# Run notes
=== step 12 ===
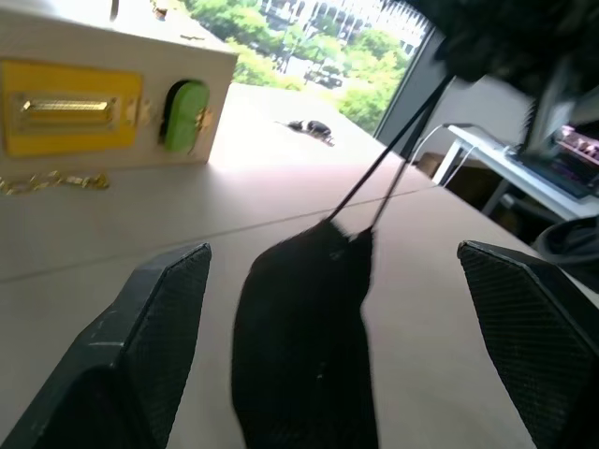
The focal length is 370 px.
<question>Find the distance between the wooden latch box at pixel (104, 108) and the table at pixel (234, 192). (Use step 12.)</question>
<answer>0.140 m</answer>
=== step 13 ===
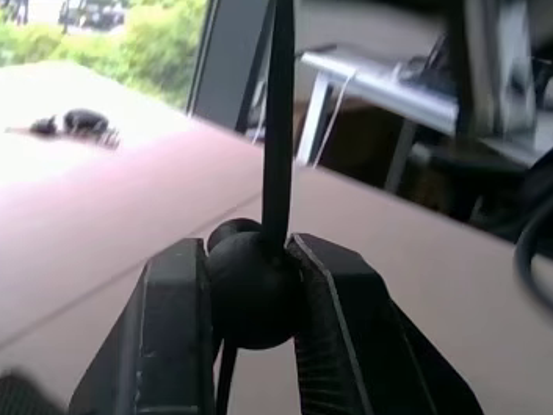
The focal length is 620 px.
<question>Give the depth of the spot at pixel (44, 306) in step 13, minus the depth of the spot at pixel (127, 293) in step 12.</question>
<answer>0.276 m</answer>
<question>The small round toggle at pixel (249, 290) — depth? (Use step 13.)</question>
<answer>0.091 m</answer>
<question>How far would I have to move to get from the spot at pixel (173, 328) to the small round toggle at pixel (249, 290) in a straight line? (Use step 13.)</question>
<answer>0.022 m</answer>
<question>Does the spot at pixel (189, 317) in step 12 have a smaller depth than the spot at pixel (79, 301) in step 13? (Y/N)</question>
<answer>Y</answer>
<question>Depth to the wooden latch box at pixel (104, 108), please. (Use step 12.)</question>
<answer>0.284 m</answer>
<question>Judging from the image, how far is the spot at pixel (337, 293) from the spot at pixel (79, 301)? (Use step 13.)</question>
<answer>0.309 m</answer>
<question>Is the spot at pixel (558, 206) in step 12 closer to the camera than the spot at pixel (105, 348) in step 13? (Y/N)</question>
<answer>N</answer>
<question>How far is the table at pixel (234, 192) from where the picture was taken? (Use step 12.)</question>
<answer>0.380 m</answer>
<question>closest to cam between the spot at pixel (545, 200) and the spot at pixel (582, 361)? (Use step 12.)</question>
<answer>The spot at pixel (582, 361)</answer>
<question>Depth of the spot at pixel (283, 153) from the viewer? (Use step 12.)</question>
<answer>0.500 m</answer>
